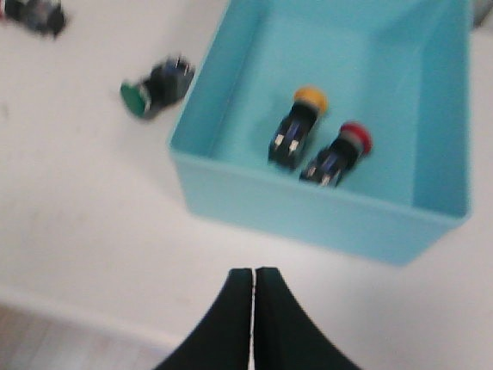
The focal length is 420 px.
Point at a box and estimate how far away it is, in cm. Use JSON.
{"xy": [387, 60], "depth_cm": 53.9}
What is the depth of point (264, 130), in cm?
47.7
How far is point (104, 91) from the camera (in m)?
0.494
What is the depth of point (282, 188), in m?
0.328
